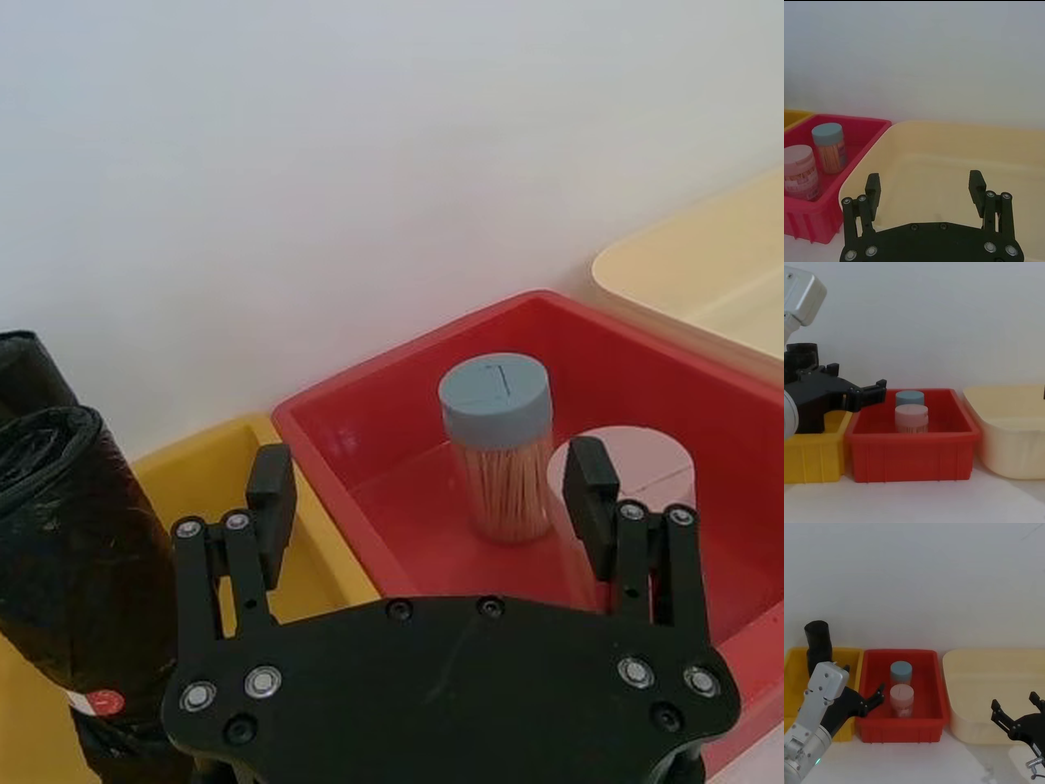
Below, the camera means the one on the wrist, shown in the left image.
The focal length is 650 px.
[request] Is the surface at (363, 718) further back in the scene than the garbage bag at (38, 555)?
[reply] Nope
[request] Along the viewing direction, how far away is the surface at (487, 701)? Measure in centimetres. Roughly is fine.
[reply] The depth is 10 centimetres.
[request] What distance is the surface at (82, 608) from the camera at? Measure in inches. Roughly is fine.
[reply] About 7 inches.
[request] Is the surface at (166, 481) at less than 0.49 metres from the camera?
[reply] Yep
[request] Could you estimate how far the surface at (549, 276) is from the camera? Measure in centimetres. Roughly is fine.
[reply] Close to 41 centimetres.
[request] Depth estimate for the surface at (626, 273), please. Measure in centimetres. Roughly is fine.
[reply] 41 centimetres.
